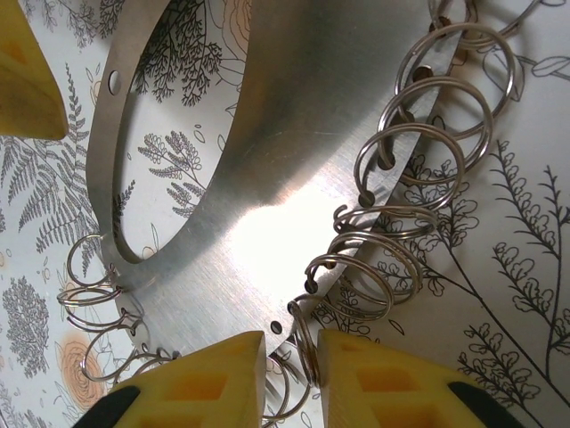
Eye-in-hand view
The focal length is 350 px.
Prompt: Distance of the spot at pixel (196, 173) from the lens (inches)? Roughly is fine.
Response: Roughly 5 inches.

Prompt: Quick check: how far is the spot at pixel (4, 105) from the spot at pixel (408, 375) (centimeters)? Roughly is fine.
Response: Roughly 11 centimeters.

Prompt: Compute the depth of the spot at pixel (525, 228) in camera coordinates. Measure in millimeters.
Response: Roughly 73 millimeters.

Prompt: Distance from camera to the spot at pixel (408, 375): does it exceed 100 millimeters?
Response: No.

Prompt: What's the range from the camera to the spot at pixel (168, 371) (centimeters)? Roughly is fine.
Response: Roughly 7 centimeters.

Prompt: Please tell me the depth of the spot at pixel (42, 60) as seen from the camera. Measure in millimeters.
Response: Roughly 83 millimeters.

